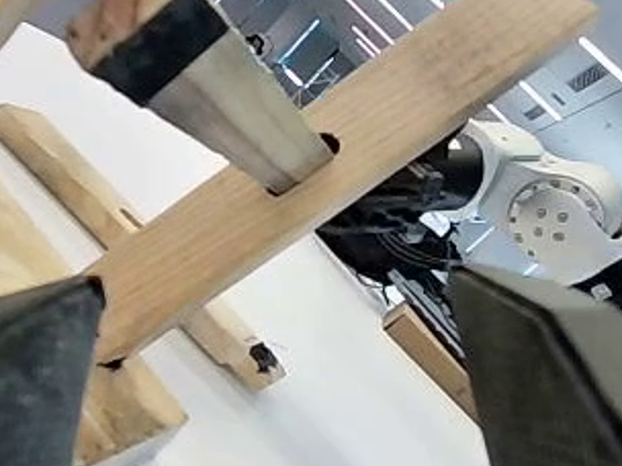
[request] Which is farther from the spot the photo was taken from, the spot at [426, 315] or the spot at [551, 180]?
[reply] The spot at [426, 315].
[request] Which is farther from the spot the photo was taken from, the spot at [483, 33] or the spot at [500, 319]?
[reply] The spot at [483, 33].
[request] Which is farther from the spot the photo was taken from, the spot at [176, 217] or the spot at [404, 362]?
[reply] The spot at [404, 362].
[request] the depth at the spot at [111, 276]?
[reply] 21.3 cm.
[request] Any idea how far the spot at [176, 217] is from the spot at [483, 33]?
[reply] 11.6 cm.
